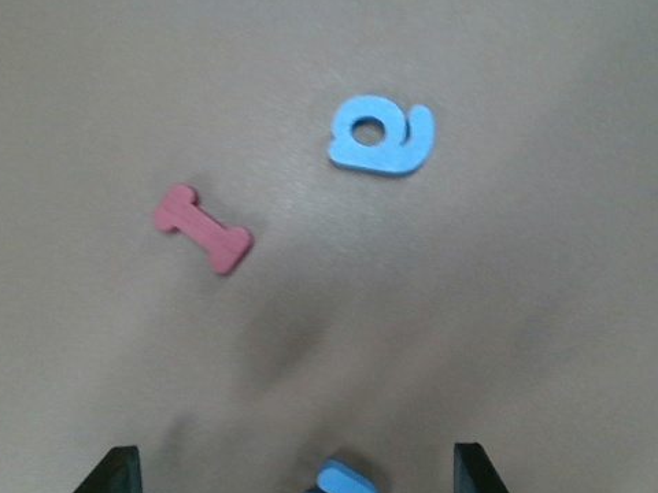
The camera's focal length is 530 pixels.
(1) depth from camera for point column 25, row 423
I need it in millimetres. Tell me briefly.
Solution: Estimated at 181 millimeters.
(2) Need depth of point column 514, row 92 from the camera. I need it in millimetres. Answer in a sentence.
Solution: That's 176 millimeters.
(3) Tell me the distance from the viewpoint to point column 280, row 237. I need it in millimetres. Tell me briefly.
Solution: Approximately 179 millimeters.
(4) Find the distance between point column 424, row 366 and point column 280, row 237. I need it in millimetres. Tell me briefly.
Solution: Roughly 65 millimeters.
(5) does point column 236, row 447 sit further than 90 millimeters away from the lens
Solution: Yes
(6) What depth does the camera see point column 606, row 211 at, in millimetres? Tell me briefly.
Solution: 175 millimeters from the camera.
